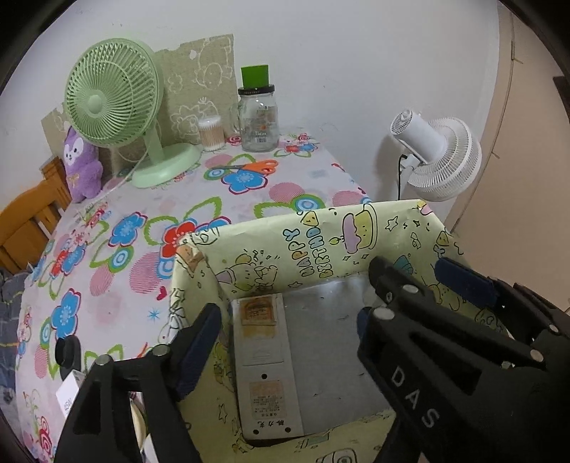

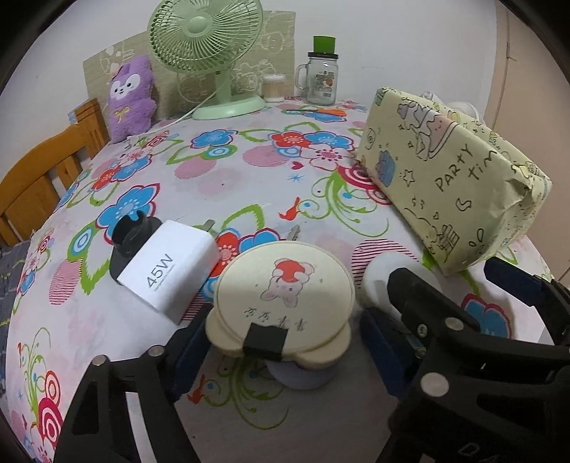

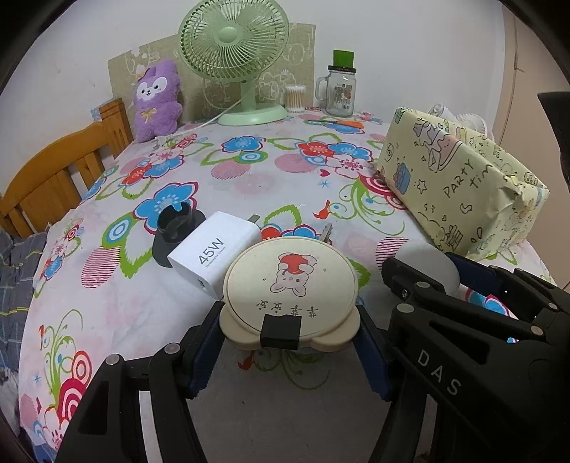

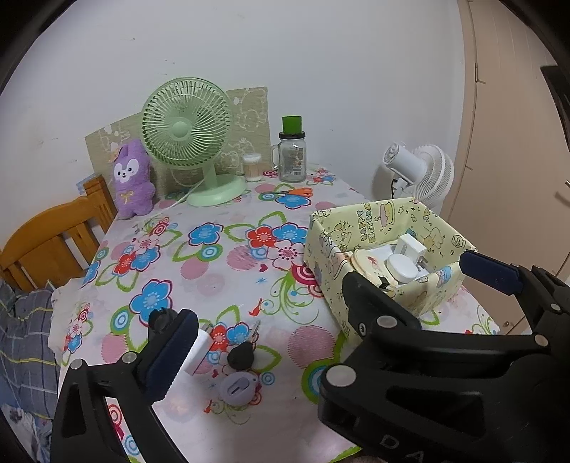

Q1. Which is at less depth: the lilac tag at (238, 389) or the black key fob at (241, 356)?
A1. the lilac tag

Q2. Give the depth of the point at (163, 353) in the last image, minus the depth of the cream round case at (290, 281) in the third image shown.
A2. -1.7 inches

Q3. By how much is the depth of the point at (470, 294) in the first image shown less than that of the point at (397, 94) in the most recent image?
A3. 21.2 inches

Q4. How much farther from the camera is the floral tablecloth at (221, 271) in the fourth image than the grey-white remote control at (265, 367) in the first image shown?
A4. 7.9 inches

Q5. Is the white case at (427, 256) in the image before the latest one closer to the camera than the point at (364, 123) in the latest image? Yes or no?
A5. yes

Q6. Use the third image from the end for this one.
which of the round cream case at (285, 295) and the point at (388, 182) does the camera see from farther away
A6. the point at (388, 182)

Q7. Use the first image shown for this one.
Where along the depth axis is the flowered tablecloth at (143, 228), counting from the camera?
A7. 11.4 inches

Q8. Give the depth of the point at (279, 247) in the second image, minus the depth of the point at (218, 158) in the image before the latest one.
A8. -6.7 inches

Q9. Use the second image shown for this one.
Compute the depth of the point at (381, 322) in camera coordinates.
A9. 3.6 inches

